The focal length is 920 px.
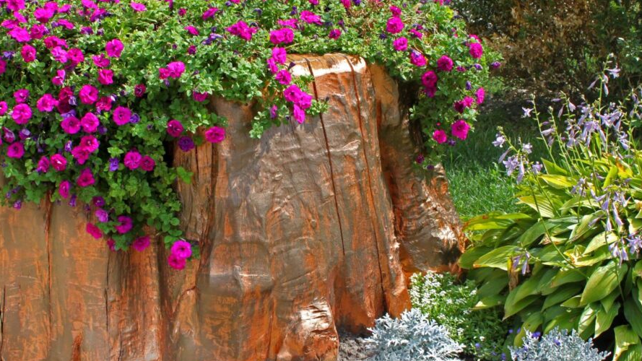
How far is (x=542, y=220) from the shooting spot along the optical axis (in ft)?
11.1

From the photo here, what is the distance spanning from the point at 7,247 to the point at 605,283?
2.09 meters

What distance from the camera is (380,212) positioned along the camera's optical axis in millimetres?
3406

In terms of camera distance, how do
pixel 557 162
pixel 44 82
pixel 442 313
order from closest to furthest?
pixel 44 82 → pixel 442 313 → pixel 557 162

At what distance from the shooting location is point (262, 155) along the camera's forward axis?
302 centimetres

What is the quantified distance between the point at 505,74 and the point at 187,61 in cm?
360

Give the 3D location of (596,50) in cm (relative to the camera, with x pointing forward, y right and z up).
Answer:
(589, 176, 83)

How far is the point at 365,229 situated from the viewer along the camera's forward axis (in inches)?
132

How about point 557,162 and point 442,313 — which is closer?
point 442,313

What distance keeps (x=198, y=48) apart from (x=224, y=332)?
963 mm

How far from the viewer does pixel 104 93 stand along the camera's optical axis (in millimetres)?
2883

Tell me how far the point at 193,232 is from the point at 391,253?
0.82 metres

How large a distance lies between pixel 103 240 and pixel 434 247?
54.2 inches

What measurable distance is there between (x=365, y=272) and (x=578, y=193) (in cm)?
85

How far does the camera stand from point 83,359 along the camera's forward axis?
3221 millimetres

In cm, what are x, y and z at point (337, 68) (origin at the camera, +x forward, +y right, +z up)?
(315, 6, 38)

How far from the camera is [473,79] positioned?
346cm

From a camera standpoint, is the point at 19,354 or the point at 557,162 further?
the point at 557,162

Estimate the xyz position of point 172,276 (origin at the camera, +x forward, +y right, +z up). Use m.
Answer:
(3.16, -0.51, -0.33)

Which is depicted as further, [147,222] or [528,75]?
[528,75]

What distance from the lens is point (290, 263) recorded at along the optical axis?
316cm

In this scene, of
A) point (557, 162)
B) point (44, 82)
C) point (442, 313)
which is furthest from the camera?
point (557, 162)

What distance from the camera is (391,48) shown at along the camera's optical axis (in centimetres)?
330
